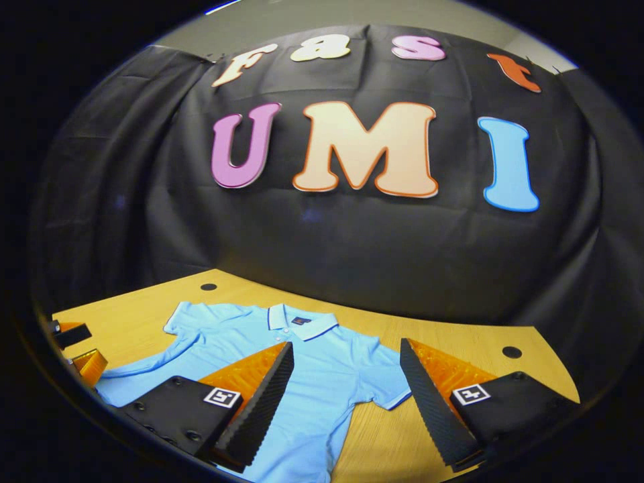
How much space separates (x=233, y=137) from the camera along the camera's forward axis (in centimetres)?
59.9

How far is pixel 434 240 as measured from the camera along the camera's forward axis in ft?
1.511

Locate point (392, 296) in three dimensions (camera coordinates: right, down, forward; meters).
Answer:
(0.184, 0.166, 0.530)

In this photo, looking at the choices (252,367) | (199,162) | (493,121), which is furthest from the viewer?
(199,162)

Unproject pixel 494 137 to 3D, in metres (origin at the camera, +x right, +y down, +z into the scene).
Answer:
(0.417, -0.306, 0.340)

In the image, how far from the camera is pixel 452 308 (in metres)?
0.467

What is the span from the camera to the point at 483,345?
1.083 feet

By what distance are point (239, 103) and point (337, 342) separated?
2.900 ft

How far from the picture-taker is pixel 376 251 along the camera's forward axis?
1.720 feet

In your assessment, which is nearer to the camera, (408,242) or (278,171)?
(408,242)

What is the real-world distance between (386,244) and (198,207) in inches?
27.30

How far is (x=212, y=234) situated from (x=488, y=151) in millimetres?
911

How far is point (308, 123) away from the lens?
52.3cm

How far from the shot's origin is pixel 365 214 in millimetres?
517

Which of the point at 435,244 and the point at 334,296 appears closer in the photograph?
the point at 435,244

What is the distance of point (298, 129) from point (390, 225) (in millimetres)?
403

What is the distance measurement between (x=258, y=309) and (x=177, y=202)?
2.149 feet

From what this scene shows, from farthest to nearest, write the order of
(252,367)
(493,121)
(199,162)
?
(199,162), (493,121), (252,367)

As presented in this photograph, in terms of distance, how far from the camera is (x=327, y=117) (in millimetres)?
502

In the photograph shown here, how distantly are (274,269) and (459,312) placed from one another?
1.862ft

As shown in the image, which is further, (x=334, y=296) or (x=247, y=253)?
(x=247, y=253)

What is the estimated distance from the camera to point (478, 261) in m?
0.420

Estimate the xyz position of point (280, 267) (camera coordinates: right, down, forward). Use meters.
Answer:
(-0.130, 0.089, 0.647)
